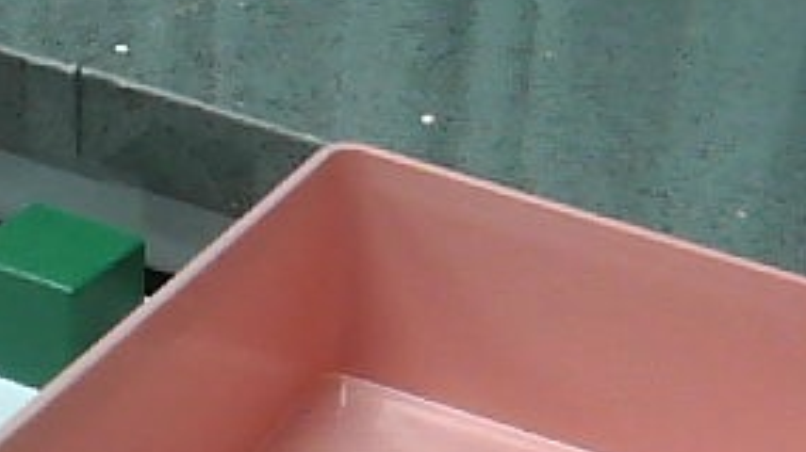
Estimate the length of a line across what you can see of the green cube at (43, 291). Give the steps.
Actual span ≈ 6.6 cm
Opposite edges: (14, 380), (70, 214)
Span in pixels = √((70 − 14)² + (380 − 214)²) = 175 px
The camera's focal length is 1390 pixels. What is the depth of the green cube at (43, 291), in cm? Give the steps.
Depth = focal length × actual span ÷ span in pixels = 1390 × 6.6 ÷ 175 = 52.4 cm
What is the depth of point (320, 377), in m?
0.551
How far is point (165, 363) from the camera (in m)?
0.419
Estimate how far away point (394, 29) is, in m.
0.653
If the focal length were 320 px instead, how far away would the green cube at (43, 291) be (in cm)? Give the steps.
Depth = focal length × actual span ÷ span in pixels = 320 × 6.6 ÷ 175 = 12.1 cm
